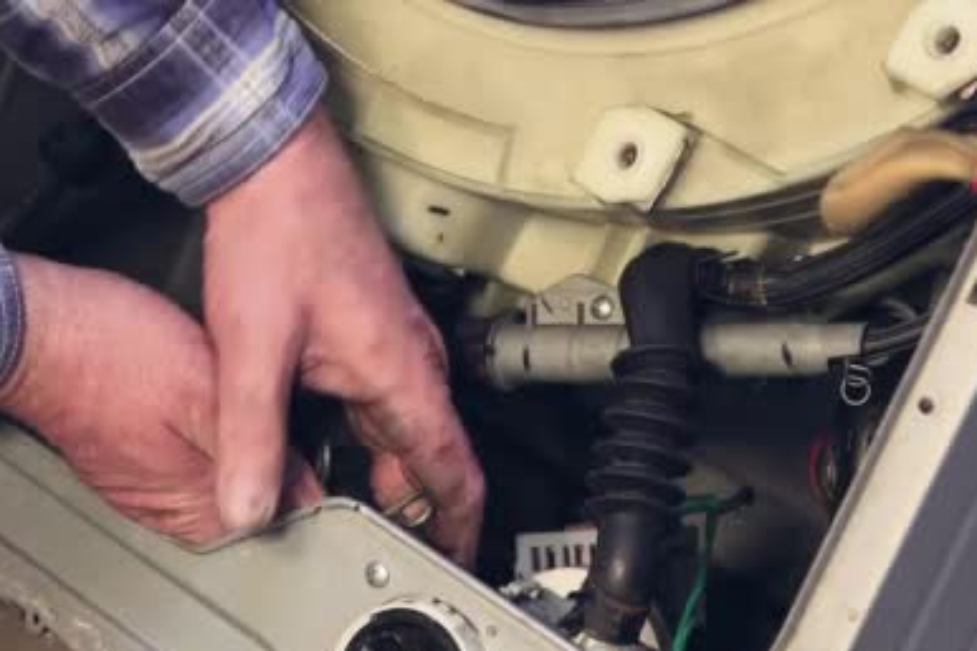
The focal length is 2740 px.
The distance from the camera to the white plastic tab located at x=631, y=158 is 1.27 metres.
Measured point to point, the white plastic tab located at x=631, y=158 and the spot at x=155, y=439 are 0.26 metres apart.
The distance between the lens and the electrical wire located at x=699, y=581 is 1.25 metres.
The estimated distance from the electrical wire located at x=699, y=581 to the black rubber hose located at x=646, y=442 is 0.07 metres.
